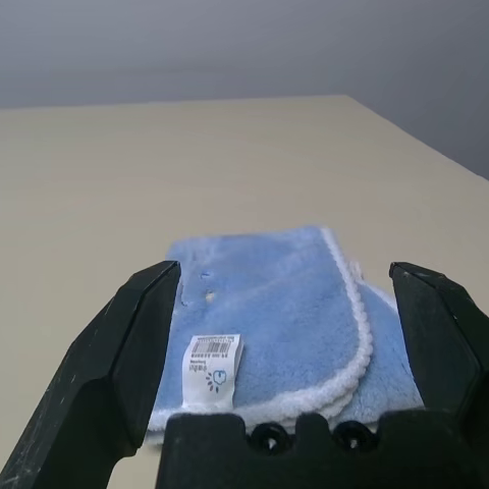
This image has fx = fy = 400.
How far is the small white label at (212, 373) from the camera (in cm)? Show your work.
True size ~ 2.4 cm
Edge pixels: (182, 373), (235, 373)
Size in the image = 235 - 182 = 53 px
Depth = focal length * true size / size in the image = 400 * 2.4 / 53 = 18.1 cm
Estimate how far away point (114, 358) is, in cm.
7.9
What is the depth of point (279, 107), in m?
0.988
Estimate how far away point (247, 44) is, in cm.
105.0
